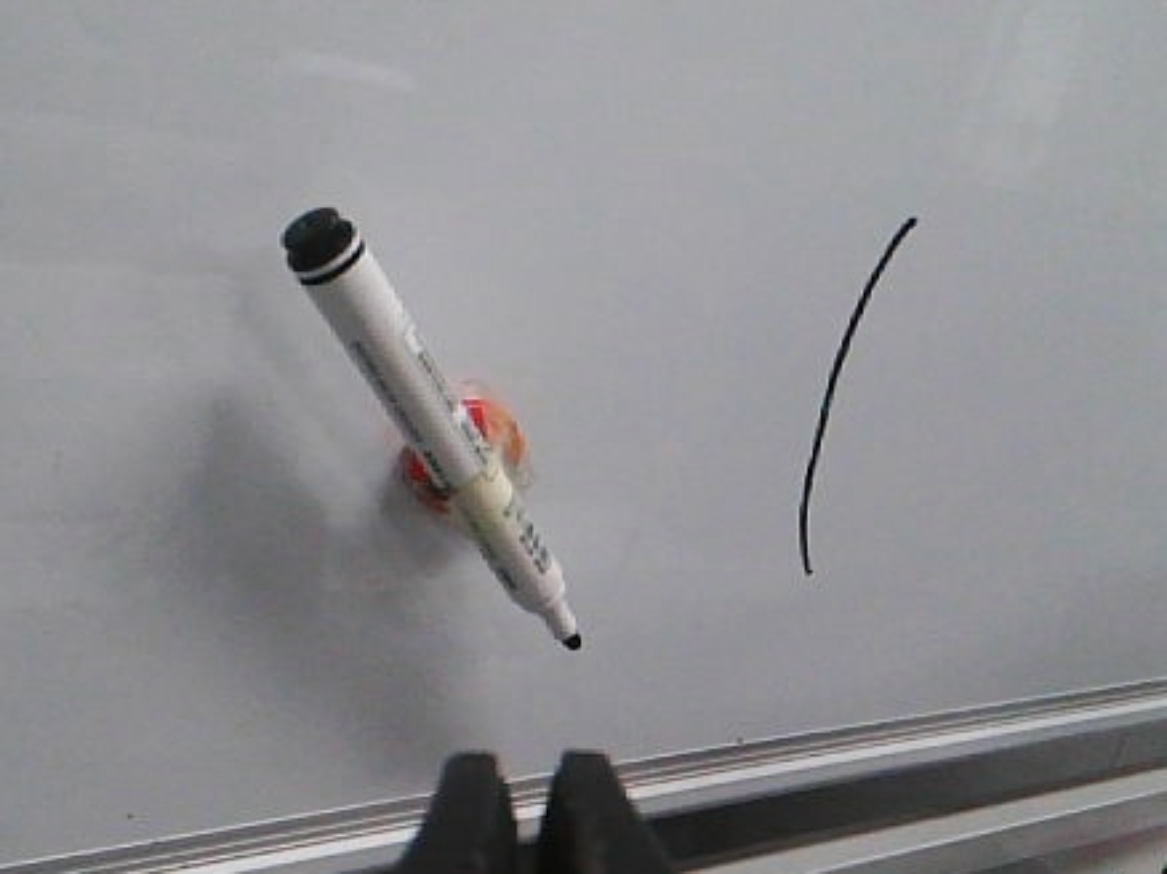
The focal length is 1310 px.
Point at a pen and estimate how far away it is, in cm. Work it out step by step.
Location: (329, 254)
Edge pixels: (412, 449), (468, 413)
Size in the image = sqrt((468 - 412)**2 + (449 - 413)**2) = 67 px
Real size ~ 1.4 cm
Depth = focal length * real size / size in the image = 1310 * 1.4 / 67 = 27.4 cm
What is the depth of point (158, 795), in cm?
30.8
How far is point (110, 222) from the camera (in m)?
0.254
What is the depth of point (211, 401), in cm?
27.8
